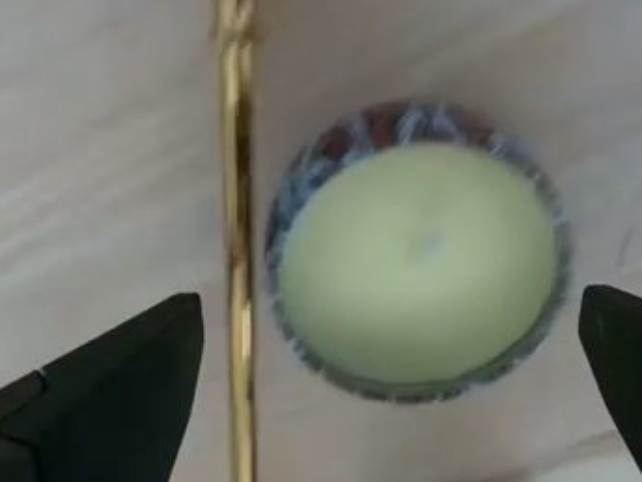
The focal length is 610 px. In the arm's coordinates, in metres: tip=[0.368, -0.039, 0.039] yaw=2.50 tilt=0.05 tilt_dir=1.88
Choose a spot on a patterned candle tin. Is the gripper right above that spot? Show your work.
Patterned candle tin: pixel (418, 266)
Spot straight below the gripper: (381, 283)
Offset right in the picture ≈ 0.007 m
Offset up in the picture ≈ 0.004 m
Picture right, in the arm's axes = (cos(yaw), sin(yaw)) = (cos(2.50), sin(2.50)) = (-0.801, 0.598)
Picture up, in the arm's axes = (-sin(yaw), cos(yaw)) = (-0.598, -0.801)
Move = offset right * picture right + offset up * picture up = 0.007 * (-0.801, 0.598) + 0.004 * (-0.598, -0.801) = (-0.008, 0.001) m
Goal = tip + move = (0.368, -0.039) + (-0.008, 0.001) = (0.360, -0.038) m
Distance to move = sqrt((-0.008)^2 + 0.001^2) = 0.008 m
Lined up (within 0.02 m)? 0.008 < 0.02, so yes
